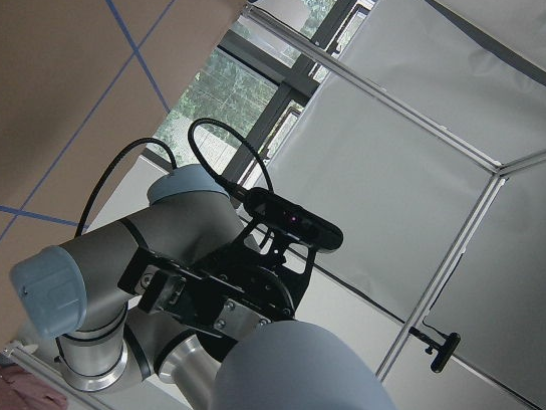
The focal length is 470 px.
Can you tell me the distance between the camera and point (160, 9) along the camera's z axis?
0.866 m

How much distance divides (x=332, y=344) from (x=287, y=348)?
21mm

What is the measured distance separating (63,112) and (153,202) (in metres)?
0.367

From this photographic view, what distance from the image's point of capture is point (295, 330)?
0.189m

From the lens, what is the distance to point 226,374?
172 mm

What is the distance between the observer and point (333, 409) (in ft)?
0.498

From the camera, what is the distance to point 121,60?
84.0cm

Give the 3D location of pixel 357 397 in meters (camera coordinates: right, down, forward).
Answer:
(0.029, 0.065, 0.156)

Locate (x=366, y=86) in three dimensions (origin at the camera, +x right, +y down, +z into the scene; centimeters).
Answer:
(28.0, -35.2, 139.5)

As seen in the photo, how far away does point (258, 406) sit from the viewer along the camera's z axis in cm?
15.2

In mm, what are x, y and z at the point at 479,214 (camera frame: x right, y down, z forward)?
(647, 30, 1458)

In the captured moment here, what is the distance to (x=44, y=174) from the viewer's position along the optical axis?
2.682 feet

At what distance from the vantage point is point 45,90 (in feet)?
2.295

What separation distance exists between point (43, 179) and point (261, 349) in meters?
0.766

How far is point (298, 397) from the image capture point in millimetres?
154
